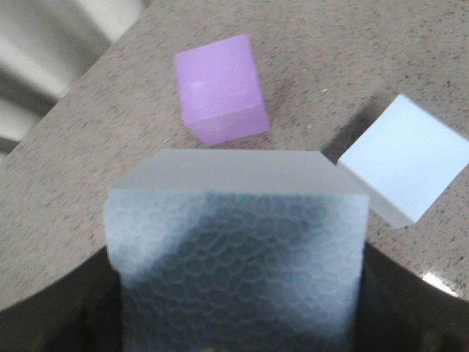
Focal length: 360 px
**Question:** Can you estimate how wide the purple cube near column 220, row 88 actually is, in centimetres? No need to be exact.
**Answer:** About 6 cm, judging by the image.

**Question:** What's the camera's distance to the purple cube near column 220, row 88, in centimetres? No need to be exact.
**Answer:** About 27 cm from the camera.

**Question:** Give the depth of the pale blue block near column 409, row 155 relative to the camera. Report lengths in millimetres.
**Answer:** Depth: 226 mm.

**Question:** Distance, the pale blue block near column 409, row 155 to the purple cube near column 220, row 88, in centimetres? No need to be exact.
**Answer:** About 14 cm.

